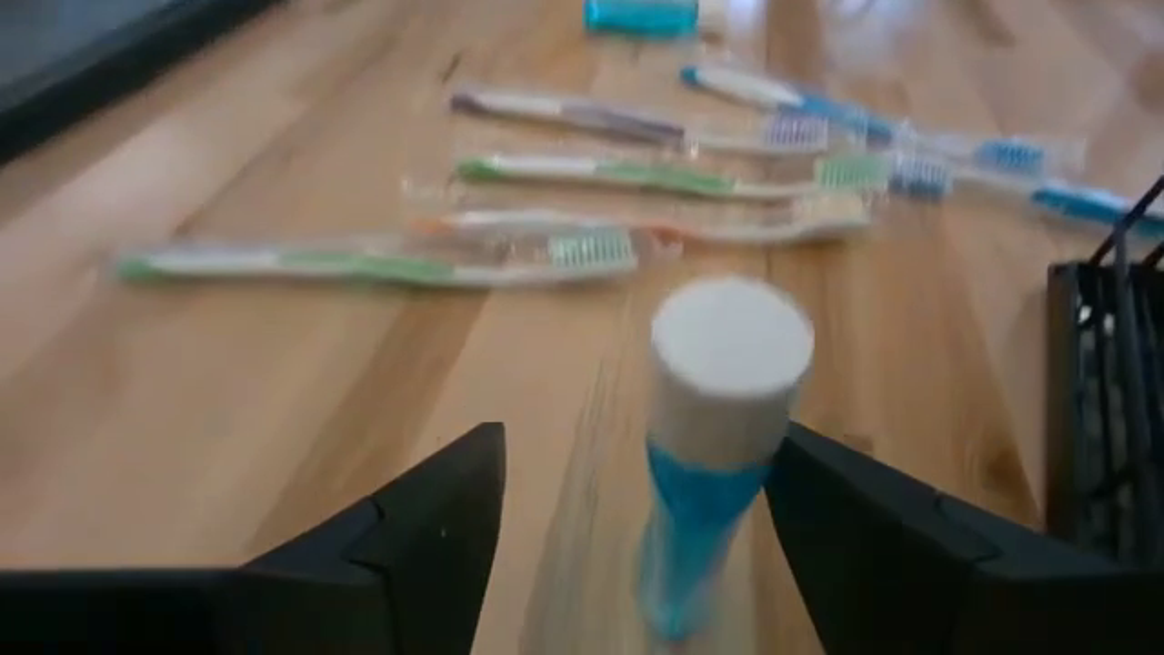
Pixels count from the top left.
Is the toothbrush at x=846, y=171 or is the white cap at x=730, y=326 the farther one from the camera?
the toothbrush
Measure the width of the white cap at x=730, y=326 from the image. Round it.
2 centimetres
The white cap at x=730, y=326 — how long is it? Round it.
3 centimetres
